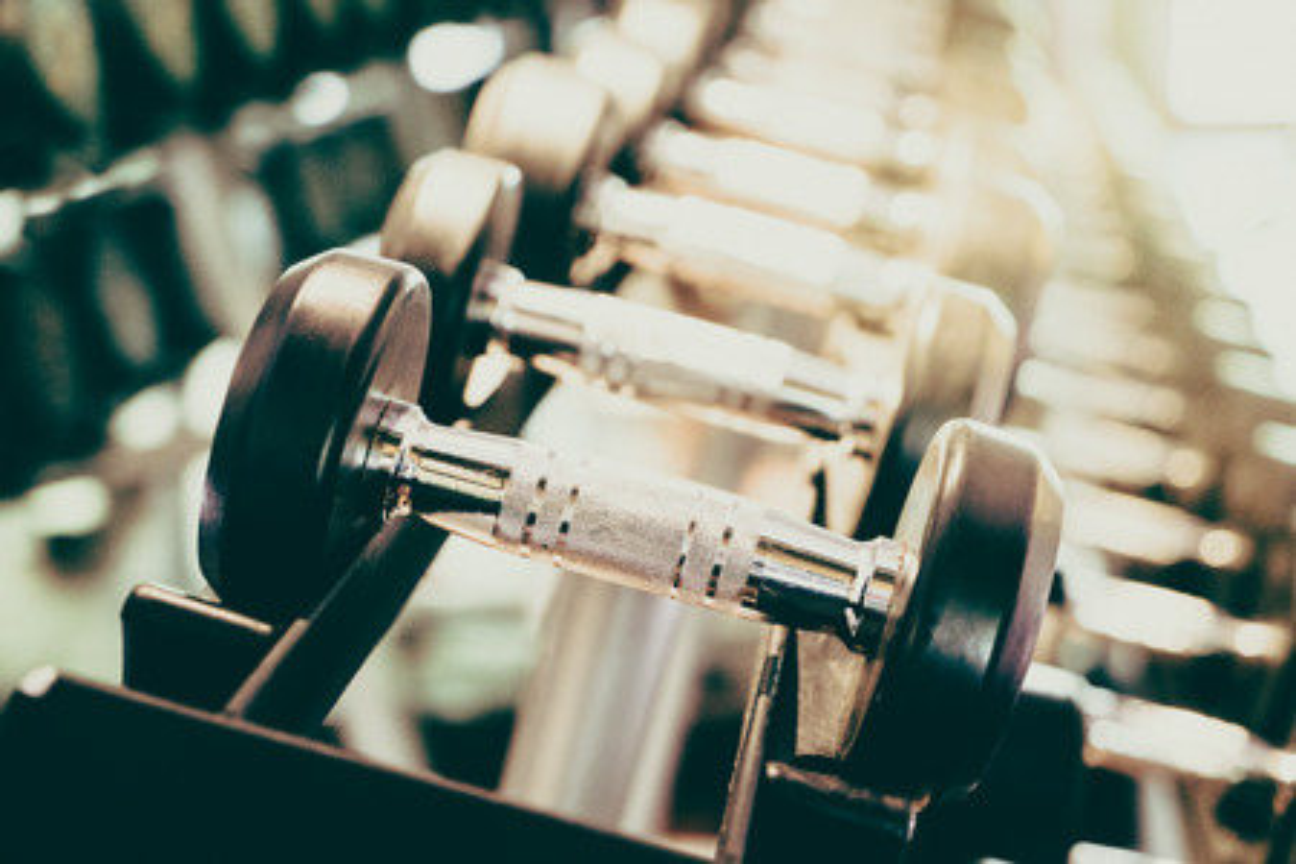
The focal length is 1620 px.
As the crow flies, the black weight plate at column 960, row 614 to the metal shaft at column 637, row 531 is 0.109 m.
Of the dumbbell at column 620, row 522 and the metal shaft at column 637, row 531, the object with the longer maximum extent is the dumbbell.
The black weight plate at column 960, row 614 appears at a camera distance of 0.457 m.
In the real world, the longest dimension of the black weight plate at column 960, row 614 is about 0.107 m.
